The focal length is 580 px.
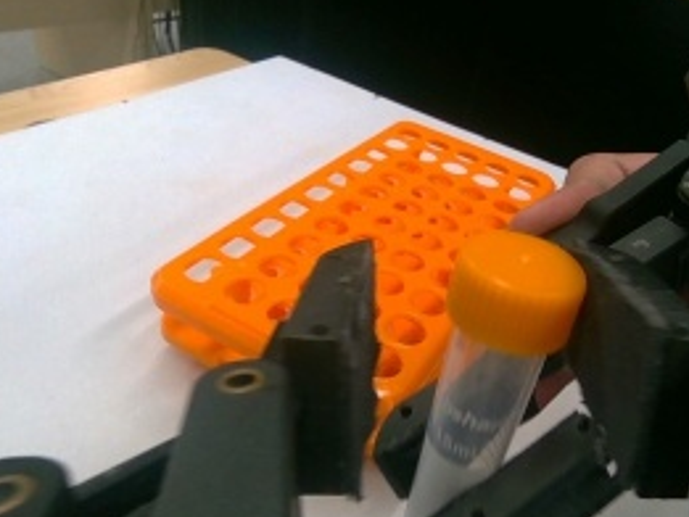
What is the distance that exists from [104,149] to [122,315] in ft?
0.576

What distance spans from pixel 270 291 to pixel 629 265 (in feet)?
0.613

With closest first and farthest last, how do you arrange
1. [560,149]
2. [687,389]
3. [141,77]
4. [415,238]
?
[687,389], [415,238], [141,77], [560,149]

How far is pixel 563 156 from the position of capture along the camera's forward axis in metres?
1.035

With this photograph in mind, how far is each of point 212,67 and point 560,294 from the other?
23.97 inches

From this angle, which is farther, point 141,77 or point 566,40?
point 566,40

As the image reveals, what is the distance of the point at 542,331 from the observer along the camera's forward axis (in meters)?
0.083

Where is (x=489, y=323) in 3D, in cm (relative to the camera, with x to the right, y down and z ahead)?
(2.2, 1.0, 8.5)

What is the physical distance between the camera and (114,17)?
5.729 feet

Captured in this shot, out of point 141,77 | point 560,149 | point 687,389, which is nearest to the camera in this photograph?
point 687,389

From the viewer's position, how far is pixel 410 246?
0.960 ft

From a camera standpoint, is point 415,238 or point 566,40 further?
point 566,40

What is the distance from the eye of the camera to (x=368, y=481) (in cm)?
23.8

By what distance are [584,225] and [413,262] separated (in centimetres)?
14.6

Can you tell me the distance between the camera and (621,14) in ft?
2.892

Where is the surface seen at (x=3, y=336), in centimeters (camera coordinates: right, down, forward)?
(-15.6, 3.6, 28.3)

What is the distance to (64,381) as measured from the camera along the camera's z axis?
0.266 meters

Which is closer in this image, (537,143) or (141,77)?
(141,77)

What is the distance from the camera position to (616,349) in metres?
0.074

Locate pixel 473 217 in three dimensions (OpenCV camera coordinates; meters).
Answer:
(0.074, -0.023, 0.321)

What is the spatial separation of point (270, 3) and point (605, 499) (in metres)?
1.469

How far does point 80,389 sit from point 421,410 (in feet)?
0.637

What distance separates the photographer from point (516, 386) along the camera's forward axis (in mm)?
90
